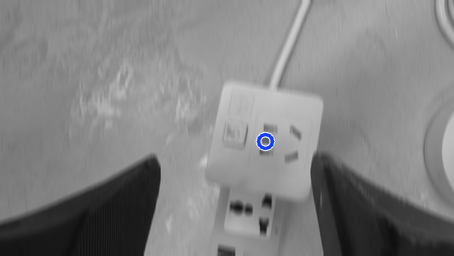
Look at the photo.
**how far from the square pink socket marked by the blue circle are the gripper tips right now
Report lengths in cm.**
3.7 cm

